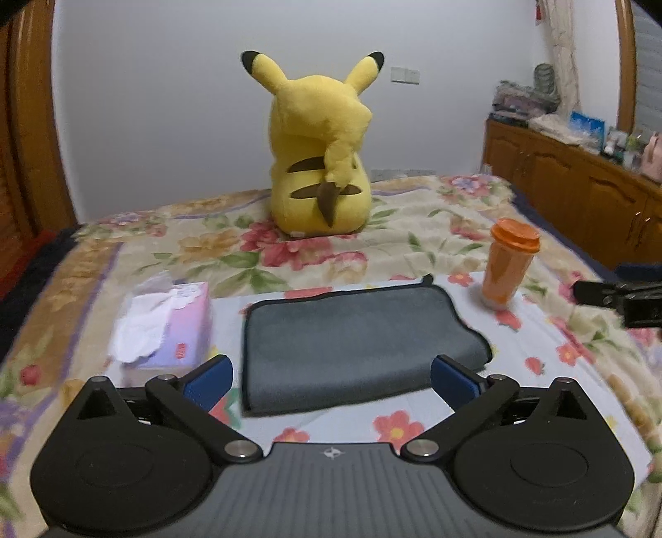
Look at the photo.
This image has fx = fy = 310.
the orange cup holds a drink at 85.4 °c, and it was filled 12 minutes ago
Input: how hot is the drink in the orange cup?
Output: 85.4 °c
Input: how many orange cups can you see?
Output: just one
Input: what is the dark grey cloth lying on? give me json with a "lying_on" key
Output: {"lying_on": "white floral cloth"}
Input: Quick one: depth of the big yellow plush at (x=319, y=166)? (Unit: centimeters) Reply in plain English.
Output: Close to 60.7 cm.
Input: Which of the two, the pink tissue box at (x=166, y=327) or the point at (x=241, y=223), is further from the camera? Reply in plain English.
Output: It would be the point at (x=241, y=223).
Input: how far apart the dark grey towel at (x=356, y=344) and the point at (x=548, y=128)
(Unit: centimeters) Reply in plain English.
Output: The distance is about 160.1 cm.
Input: Tell me if the dark grey towel at (x=356, y=344) is nearer to the camera than 20 cm.
Output: No
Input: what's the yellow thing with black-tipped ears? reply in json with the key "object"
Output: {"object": "plush toy"}
